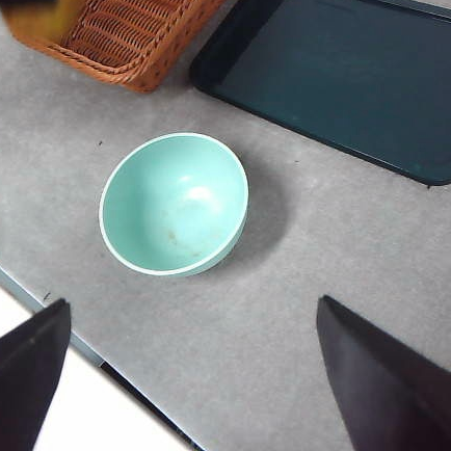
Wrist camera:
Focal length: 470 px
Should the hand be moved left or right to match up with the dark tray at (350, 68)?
Right.
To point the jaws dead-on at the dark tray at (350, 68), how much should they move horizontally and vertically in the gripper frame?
Right: 0.141 m; up: 0.030 m.
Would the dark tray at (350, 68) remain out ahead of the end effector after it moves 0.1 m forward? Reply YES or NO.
YES.
